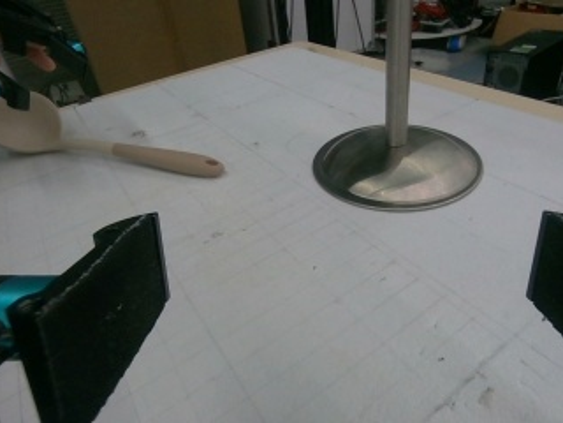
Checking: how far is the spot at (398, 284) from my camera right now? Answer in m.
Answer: Roughly 0.226 meters
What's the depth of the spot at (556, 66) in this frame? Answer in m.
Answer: Roughly 1.518 meters
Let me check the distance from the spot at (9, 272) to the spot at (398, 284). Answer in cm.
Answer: Roughly 27.2 centimeters
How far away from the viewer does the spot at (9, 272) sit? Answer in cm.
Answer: Roughly 28.6 centimeters
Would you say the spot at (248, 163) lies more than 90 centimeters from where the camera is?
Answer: No
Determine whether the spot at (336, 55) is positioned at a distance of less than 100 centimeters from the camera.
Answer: Yes
